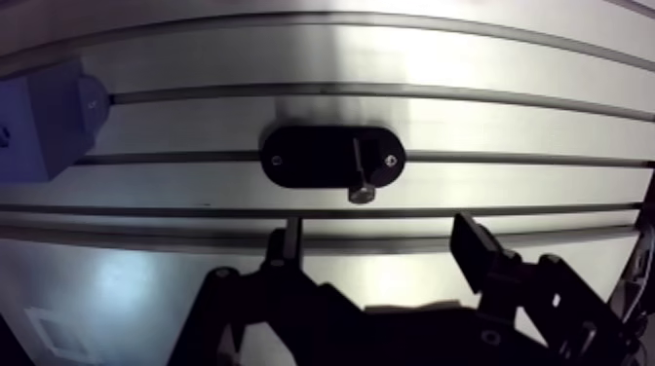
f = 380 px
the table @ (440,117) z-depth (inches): 10
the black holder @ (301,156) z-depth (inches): 10
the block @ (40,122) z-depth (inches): 8
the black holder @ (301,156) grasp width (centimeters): 5
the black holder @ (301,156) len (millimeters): 103
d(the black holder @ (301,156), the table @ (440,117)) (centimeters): 11
